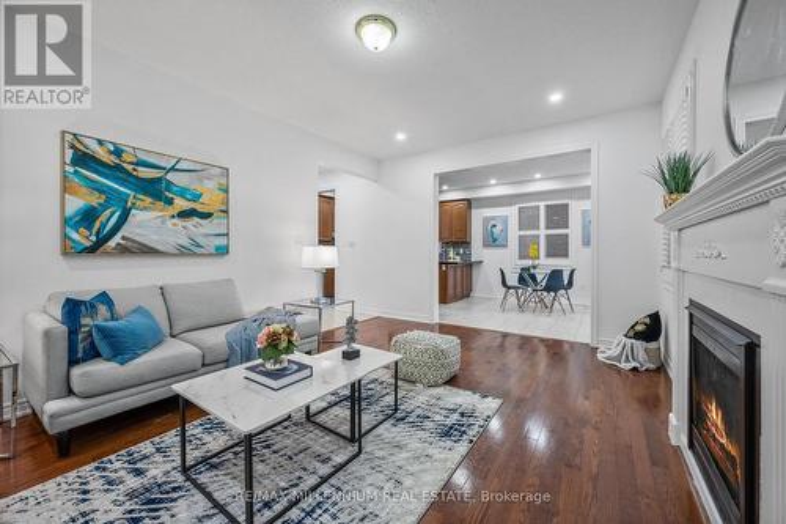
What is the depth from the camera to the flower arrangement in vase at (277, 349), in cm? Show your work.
Opposite edges: (276, 323), (276, 369)
Real span across the view ≈ 25.0 cm
Span in the image = 369 − 323 = 46 px
Focal length ≈ 330 px
Distance from the camera = focal length × real span / span in the image = 330 × 25.0 / 46 = 179.3 cm
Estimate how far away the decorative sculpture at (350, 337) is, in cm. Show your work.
Opposite edges: (351, 315), (350, 360)
Real span across the view ≈ 29.9 cm
Span in the image = √((351 − 350)² + (360 − 315)²) = 45 px
Distance from the camera = focal length × real span / span in the image = 330 × 29.9 / 45 = 219.3 cm
